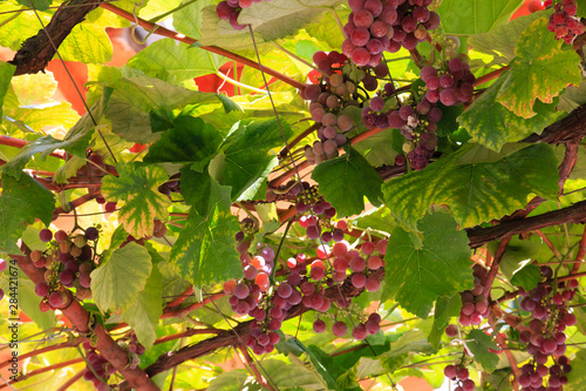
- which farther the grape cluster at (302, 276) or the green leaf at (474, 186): grape cluster
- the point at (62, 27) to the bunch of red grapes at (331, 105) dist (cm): 31.8
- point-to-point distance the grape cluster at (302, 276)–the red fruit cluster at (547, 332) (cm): 34.3
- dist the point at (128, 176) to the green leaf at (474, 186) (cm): 34.6
